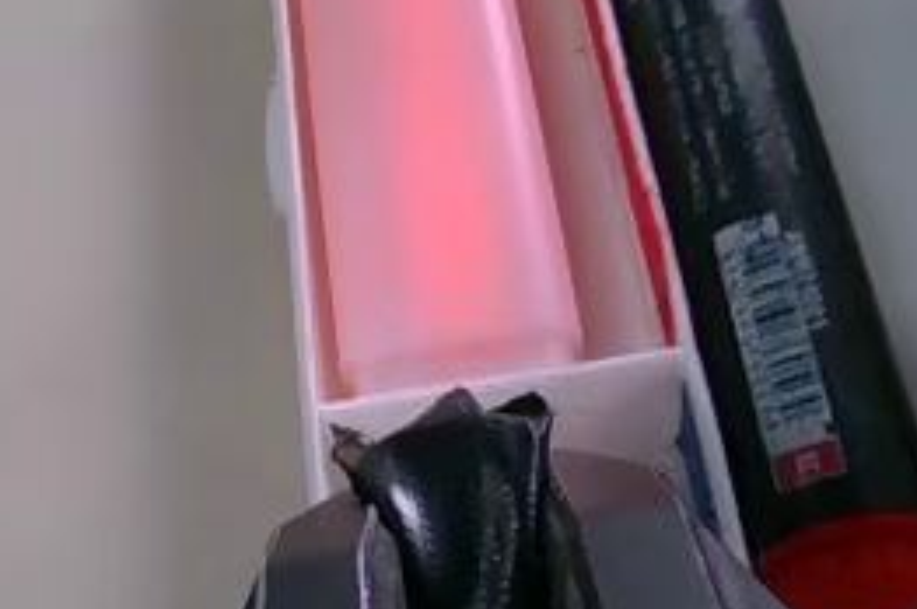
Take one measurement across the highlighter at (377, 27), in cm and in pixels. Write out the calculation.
Physical size ≈ 2.5 cm
Endpoints: (293, 41), (514, 5)
Size in the image = sqrt((514 - 293)^2 + (41 - 5)^2) = 224 px
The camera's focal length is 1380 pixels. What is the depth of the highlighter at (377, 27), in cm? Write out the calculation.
Distance from the camera = focal length * physical size / size in the image = 1380 * 2.5 / 224 = 15.4 cm
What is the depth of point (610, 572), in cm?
7.8
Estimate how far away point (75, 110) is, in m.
0.18
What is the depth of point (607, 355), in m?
0.14
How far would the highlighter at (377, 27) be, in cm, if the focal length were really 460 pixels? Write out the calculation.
Distance from the camera = focal length * physical size / size in the image = 460 * 2.5 / 224 = 5.1 cm
